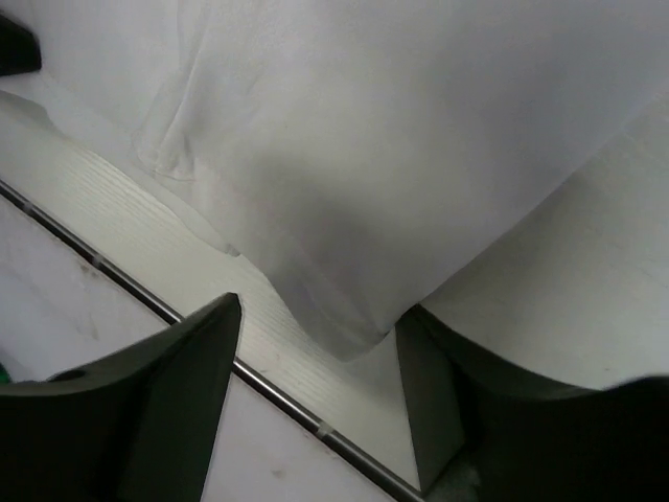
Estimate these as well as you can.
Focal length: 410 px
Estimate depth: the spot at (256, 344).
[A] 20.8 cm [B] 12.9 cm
[A] 20.8 cm
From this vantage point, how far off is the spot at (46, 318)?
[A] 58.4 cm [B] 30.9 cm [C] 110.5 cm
[B] 30.9 cm
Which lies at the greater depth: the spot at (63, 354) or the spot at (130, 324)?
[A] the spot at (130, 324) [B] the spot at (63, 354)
[B] the spot at (63, 354)
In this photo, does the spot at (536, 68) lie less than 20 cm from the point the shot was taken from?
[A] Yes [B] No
[A] Yes
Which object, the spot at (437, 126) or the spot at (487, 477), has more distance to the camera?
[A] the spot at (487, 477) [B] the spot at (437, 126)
[B] the spot at (437, 126)
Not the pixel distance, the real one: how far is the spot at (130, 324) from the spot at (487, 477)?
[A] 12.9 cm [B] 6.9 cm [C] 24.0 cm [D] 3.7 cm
[C] 24.0 cm
